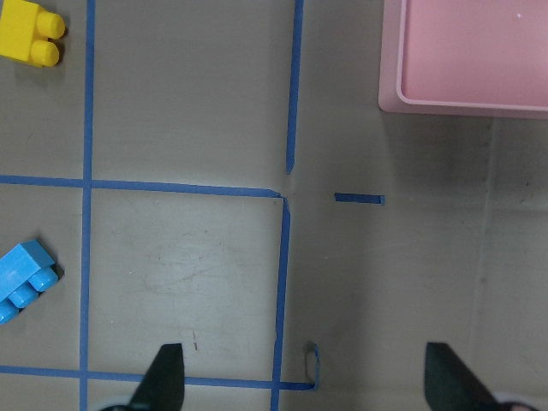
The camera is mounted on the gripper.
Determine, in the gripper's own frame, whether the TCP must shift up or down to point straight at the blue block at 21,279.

Shift down.

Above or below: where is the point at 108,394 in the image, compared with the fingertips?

The point at 108,394 appears below the fingertips in the image.

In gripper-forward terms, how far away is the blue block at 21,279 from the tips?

Still 11.2 inches.

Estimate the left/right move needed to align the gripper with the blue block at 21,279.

Looks like 12.0 inches to the left.

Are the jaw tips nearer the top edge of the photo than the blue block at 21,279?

No.

